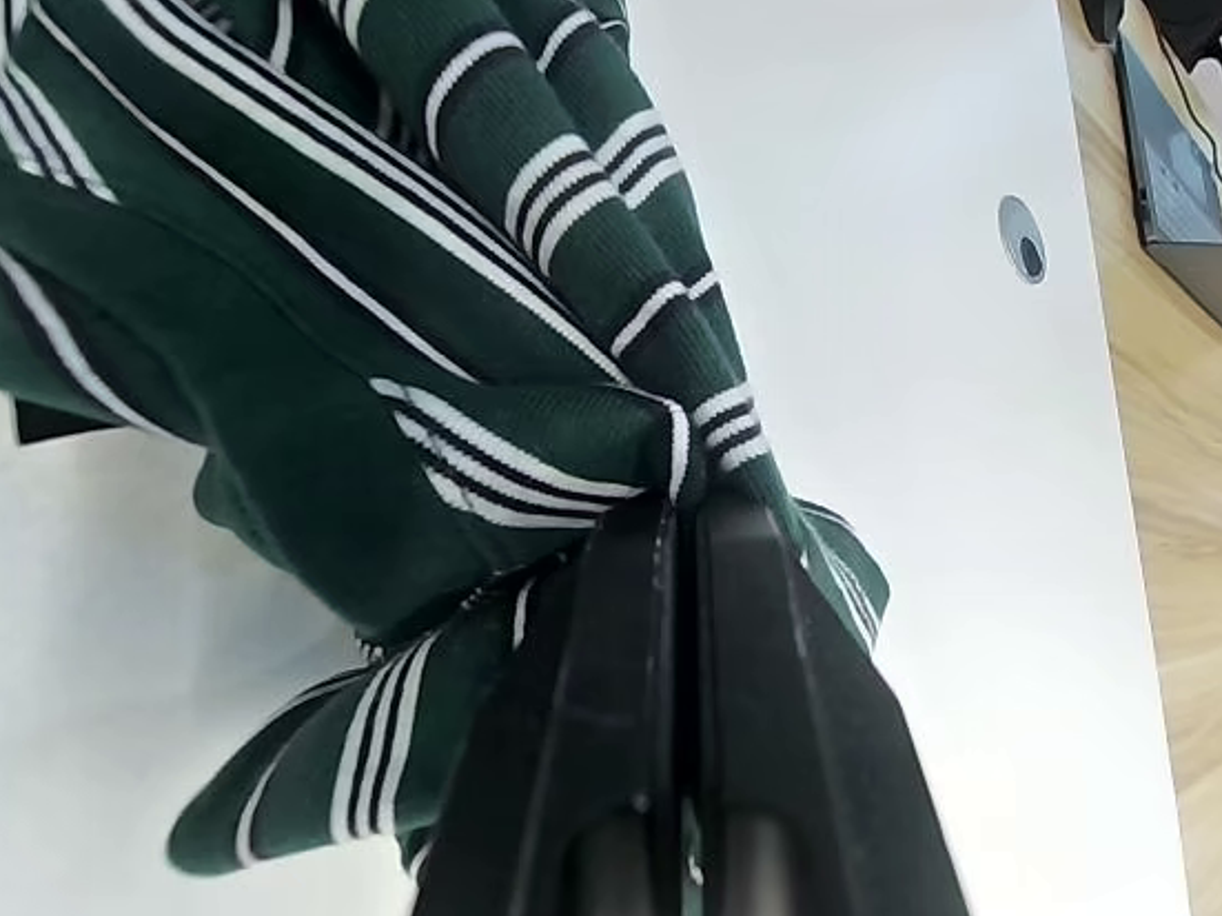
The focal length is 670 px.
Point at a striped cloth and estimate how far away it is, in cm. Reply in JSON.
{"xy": [322, 207], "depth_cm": 9.7}
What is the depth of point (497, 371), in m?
0.09
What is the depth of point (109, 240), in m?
0.10
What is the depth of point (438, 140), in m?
0.09
